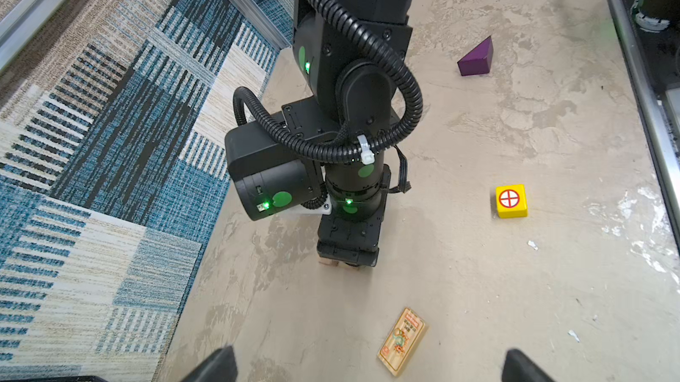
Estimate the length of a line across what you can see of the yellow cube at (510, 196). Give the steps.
Physical size ≈ 3.4 cm
Endpoints: (509, 185), (513, 217)
Apparent size = sqrt((513 - 509)^2 + (217 - 185)^2) = 32 px
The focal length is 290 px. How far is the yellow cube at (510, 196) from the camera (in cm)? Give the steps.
Depth = focal length * physical size / apparent size = 290 * 3.4 / 32 = 30.8 cm
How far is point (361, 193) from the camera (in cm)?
26.6
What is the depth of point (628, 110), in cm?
31.1
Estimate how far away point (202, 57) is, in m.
0.669
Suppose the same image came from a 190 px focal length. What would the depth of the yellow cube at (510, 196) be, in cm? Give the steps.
Depth = focal length * physical size / apparent size = 190 * 3.4 / 32 = 20.2 cm
